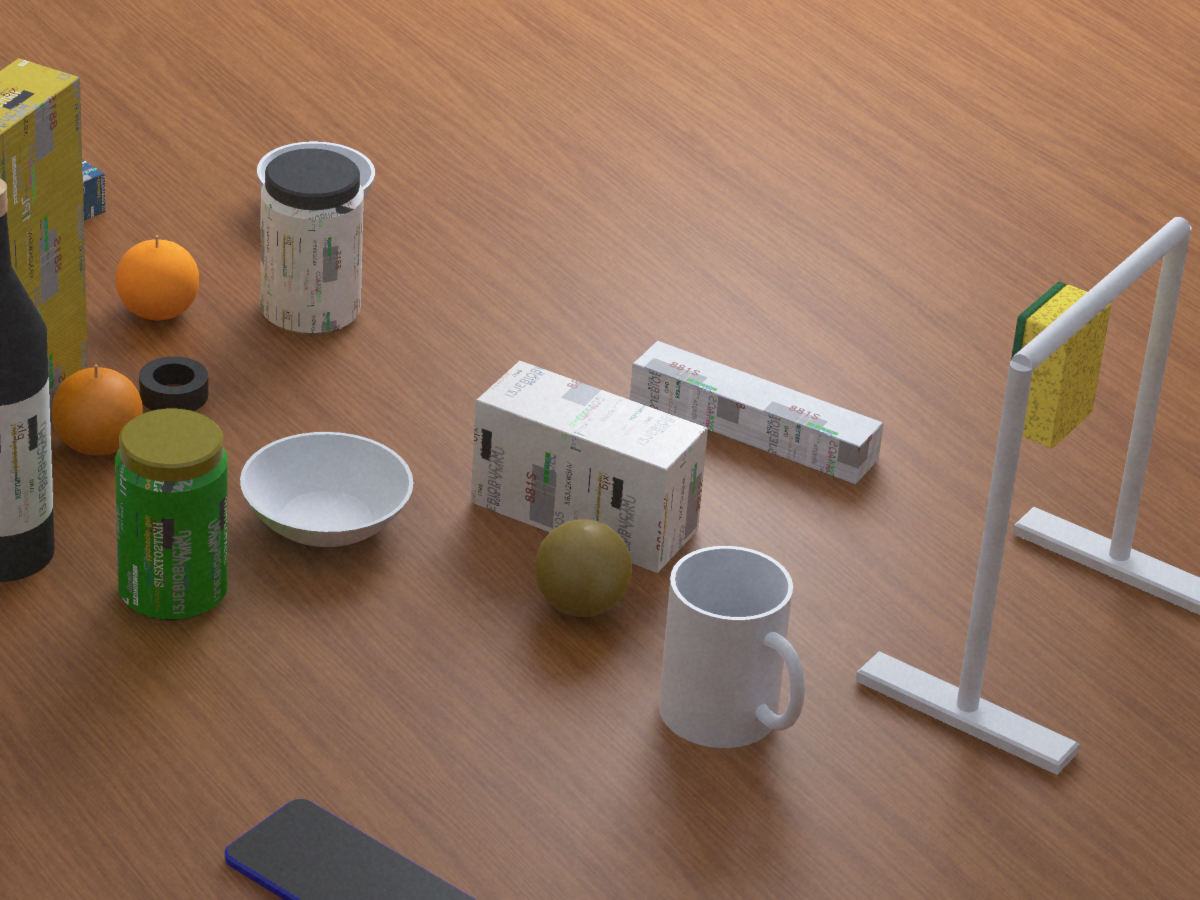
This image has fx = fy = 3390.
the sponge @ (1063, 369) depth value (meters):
2.2
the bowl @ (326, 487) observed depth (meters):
2.5
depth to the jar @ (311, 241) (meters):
2.6
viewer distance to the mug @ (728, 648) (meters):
2.2
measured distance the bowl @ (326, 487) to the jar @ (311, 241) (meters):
0.2
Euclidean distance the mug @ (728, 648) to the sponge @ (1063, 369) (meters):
0.3
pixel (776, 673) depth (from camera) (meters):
2.3
